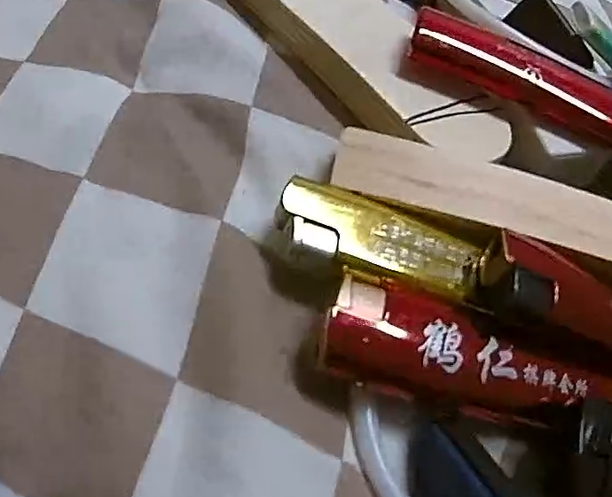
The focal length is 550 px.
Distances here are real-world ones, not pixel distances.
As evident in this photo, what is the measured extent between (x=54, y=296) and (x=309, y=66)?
0.326ft

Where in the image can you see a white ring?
[374, 458]

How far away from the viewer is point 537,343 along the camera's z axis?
11.6cm

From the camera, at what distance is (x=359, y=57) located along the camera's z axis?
151 mm

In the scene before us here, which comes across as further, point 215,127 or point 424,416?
point 215,127

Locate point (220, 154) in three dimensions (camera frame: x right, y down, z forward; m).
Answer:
(-0.022, -0.025, 0.140)

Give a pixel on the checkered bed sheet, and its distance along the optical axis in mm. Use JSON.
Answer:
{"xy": [11, 157], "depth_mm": 133}

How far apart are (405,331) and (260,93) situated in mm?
78

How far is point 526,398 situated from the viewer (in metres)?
0.11

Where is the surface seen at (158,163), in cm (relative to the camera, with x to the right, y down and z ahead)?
(-3.8, -2.2, 13.6)

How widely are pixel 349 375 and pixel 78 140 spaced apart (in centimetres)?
9.5

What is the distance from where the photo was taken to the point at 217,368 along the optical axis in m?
0.11

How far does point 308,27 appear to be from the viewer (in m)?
0.16

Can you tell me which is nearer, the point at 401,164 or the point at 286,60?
the point at 401,164

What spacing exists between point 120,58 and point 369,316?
0.367 feet

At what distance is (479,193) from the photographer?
127 millimetres

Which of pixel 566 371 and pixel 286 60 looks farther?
pixel 286 60

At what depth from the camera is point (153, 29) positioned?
16.1cm

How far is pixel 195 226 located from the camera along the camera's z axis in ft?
0.42
